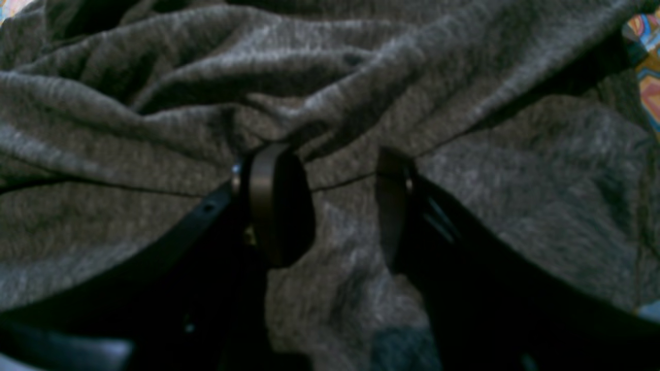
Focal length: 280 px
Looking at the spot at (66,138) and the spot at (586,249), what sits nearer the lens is the spot at (586,249).
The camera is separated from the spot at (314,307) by 9.9 centimeters.
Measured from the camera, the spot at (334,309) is 9.9 centimeters away.
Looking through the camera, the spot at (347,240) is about 10.7 centimeters away.
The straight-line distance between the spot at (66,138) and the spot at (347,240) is 12.8 centimeters.
